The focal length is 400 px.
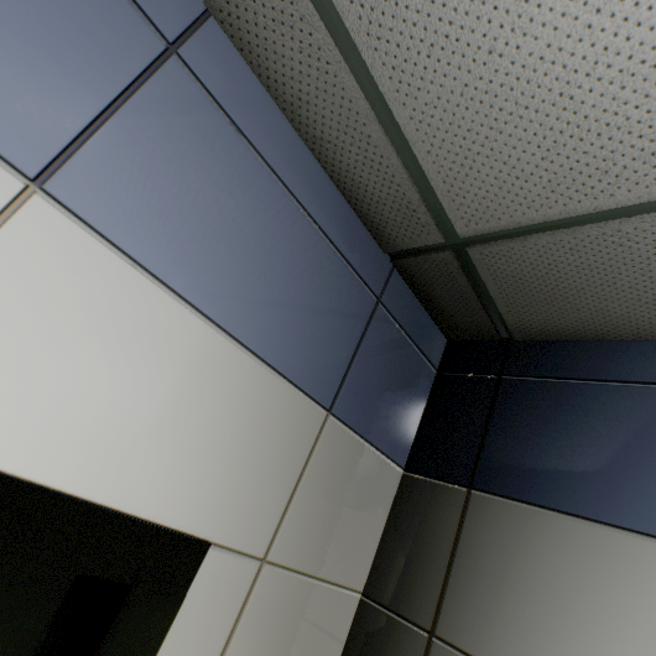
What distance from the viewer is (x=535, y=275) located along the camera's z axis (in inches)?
54.5

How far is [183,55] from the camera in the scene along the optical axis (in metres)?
1.05

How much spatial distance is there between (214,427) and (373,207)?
0.92m

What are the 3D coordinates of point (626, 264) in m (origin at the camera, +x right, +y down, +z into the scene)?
(0.91, -0.19, 1.20)

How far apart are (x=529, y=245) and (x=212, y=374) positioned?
1.07 meters

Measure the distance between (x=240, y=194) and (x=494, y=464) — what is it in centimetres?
130

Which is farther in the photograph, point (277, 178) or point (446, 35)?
point (277, 178)

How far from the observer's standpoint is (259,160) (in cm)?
120

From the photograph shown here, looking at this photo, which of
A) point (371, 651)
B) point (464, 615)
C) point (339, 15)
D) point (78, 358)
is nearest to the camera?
point (78, 358)

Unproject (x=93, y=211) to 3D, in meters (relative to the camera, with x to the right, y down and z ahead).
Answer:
(-0.51, -0.25, 0.89)

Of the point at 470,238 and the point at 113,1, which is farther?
the point at 470,238

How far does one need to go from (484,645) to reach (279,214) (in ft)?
4.82

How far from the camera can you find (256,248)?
3.89 ft

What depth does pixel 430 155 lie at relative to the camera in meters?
1.18

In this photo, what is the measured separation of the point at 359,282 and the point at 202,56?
82 cm

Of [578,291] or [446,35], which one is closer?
[446,35]

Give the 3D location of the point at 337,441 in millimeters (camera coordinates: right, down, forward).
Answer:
(34, 411, 1402)

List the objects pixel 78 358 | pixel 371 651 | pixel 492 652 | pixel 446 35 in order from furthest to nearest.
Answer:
pixel 371 651
pixel 492 652
pixel 446 35
pixel 78 358

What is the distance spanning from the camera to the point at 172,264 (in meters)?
1.01

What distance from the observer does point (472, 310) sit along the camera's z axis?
1.69m

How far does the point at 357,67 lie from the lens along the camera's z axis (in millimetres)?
1074

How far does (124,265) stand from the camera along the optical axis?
926 millimetres

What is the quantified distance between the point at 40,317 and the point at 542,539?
152cm
